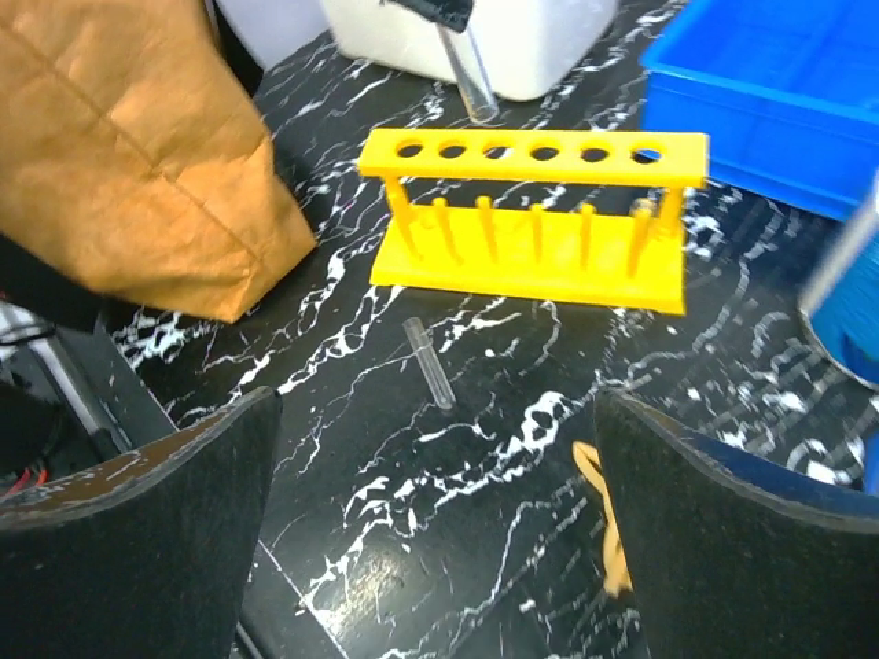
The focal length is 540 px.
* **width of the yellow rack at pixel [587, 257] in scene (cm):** 11.6
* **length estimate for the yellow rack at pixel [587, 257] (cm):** 20.2
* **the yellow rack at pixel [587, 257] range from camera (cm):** 36.9
